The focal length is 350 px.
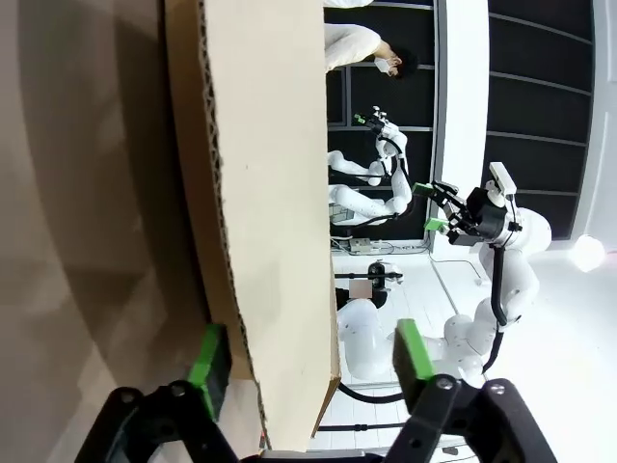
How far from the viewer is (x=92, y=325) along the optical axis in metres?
0.123

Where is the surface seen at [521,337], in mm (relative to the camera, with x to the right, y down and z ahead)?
(2438, 1149, 3380)

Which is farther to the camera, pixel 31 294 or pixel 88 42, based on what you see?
pixel 88 42

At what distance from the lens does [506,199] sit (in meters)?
0.572

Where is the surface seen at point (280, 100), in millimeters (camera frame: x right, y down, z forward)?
(-10, -49, 119)

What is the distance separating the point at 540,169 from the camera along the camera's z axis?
450.9cm

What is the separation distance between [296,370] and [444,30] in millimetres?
4694

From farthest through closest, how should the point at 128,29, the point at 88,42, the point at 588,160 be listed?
the point at 588,160
the point at 128,29
the point at 88,42

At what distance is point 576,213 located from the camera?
190.54 inches

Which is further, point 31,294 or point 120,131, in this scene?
point 120,131

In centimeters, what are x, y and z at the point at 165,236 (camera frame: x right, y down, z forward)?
(-8.6, 0.0, 19.8)

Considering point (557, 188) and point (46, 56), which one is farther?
point (557, 188)

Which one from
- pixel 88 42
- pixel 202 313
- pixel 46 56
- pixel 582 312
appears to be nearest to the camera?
pixel 46 56

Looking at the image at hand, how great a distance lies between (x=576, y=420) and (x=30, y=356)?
12.253 ft

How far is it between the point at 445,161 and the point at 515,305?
13.727 feet

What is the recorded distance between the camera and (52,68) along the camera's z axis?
92 mm

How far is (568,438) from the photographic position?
2089mm

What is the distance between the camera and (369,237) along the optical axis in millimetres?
5539

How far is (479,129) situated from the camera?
415.2 centimetres

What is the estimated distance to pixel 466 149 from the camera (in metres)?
4.292

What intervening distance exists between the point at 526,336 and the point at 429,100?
3245 mm

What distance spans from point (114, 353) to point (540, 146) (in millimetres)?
5711

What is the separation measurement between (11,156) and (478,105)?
4.871 meters
